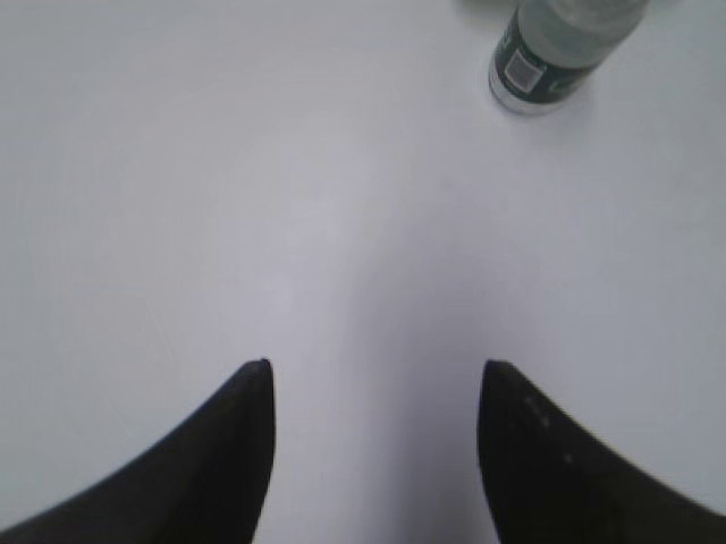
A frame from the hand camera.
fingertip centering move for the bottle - 93 mm to the right / 74 mm up
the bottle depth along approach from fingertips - 204 mm
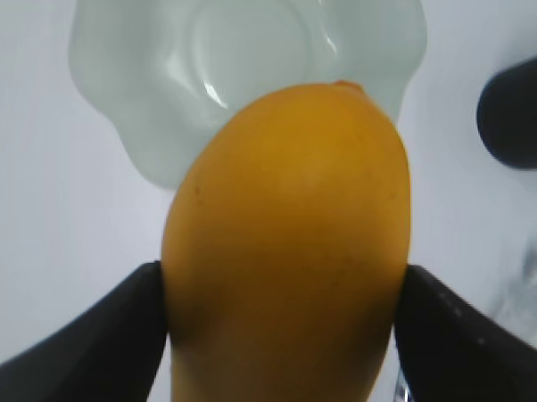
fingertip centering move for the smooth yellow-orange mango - 1 mm to the right / 30 mm up
